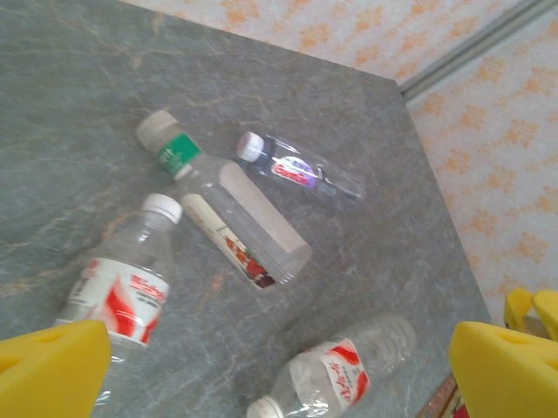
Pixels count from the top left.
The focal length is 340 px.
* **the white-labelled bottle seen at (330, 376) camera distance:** 0.32 meters.
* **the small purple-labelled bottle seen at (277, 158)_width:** 0.04 meters.
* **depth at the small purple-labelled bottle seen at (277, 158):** 0.39 meters.
